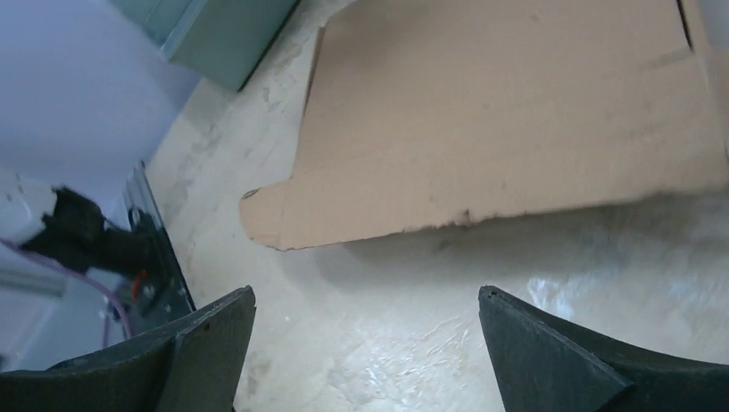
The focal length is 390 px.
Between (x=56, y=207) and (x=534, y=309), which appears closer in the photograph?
(x=534, y=309)

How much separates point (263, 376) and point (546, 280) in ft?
0.84

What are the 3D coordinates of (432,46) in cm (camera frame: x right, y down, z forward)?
(4.8, -11.2, 27.2)

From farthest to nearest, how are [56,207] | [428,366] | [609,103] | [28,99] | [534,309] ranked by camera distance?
[28,99] → [56,207] → [428,366] → [609,103] → [534,309]

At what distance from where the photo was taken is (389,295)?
290mm

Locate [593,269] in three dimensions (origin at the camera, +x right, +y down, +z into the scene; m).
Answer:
(0.127, 0.035, 0.209)

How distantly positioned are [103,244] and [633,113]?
1.947ft

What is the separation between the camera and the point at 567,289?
0.21 metres

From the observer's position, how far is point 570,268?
21.7 cm

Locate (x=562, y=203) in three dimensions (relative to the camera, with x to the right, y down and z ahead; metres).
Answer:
(0.088, -0.001, 0.170)

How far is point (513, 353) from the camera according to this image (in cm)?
11.1

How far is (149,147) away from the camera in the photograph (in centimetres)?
79.3

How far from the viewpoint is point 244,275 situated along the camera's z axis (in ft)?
1.39

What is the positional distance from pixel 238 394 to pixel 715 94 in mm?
397

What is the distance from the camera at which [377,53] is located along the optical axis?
0.31m

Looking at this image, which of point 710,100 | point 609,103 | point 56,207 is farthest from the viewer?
point 56,207

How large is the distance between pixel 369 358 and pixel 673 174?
21.6 centimetres

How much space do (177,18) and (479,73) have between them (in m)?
0.46

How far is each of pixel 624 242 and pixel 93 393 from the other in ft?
0.77

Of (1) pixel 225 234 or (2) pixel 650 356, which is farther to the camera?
(1) pixel 225 234

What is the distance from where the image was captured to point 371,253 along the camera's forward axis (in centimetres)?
31.8

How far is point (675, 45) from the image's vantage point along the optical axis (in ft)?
0.54

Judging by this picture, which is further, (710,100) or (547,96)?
(547,96)
